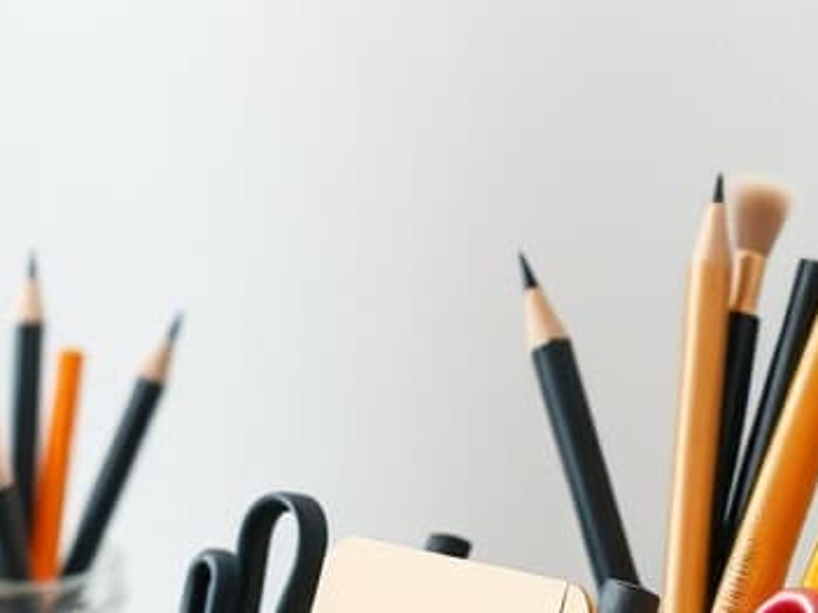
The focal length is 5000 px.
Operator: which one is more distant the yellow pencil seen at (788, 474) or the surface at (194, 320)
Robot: the surface at (194, 320)
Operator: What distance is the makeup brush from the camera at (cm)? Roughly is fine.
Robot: 125 cm
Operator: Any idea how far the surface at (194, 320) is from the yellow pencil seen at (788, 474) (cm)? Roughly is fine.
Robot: 32 cm
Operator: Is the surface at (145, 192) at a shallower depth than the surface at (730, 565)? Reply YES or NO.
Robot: NO
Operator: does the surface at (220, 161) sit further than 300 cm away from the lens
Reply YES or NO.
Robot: NO
